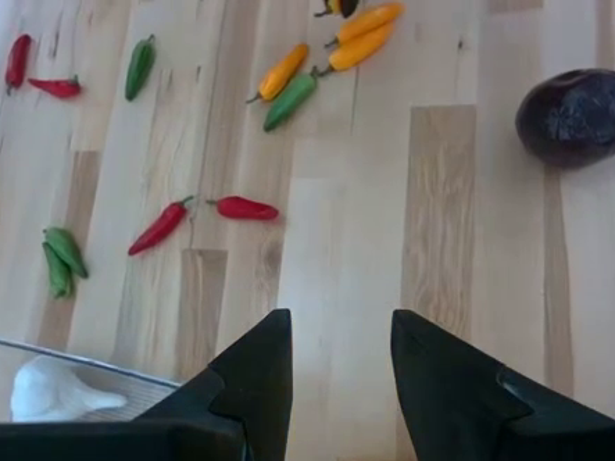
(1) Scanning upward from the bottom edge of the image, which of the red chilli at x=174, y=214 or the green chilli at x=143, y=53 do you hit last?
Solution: The green chilli
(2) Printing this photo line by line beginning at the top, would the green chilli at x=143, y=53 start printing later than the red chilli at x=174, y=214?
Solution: No
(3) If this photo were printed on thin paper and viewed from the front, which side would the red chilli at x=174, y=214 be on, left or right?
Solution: Left
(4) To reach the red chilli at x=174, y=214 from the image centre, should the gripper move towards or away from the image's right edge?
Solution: Away from
